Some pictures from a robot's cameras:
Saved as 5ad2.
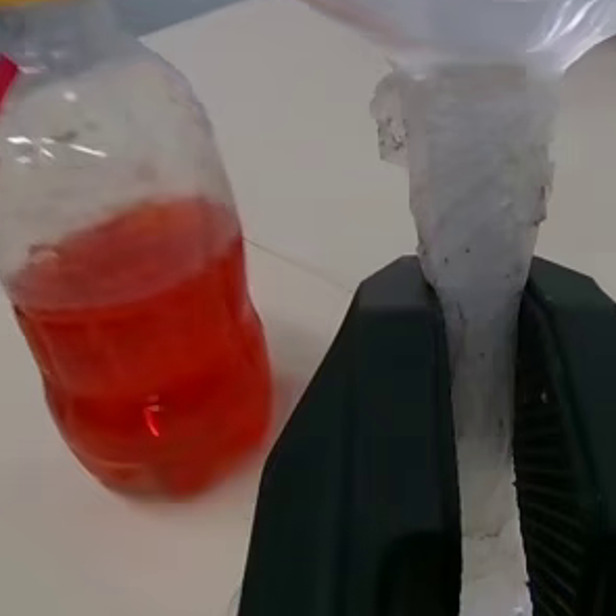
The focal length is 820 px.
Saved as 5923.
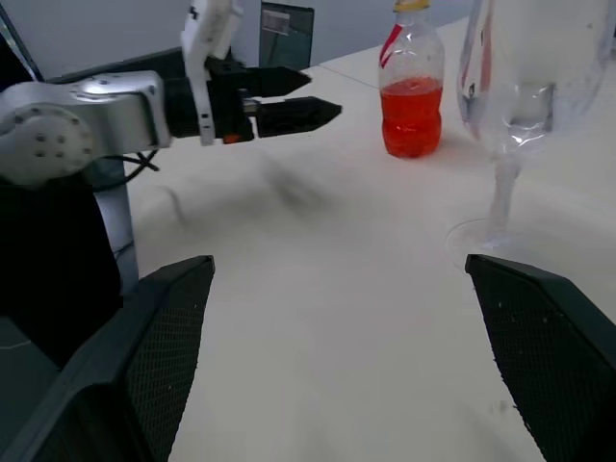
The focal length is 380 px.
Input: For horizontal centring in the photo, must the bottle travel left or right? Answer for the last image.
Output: left
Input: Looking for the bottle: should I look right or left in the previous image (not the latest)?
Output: left
